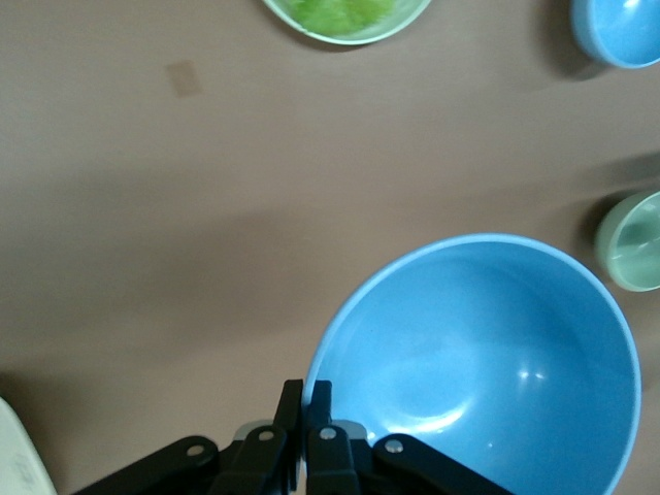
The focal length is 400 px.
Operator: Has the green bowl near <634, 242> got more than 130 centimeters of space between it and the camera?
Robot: No
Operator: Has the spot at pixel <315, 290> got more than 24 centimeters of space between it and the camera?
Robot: Yes
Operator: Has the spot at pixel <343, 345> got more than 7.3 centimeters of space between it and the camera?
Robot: Yes
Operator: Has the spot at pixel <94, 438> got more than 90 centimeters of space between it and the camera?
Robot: No
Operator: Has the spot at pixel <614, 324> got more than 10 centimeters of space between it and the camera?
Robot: Yes
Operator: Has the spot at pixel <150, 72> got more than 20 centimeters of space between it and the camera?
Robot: Yes
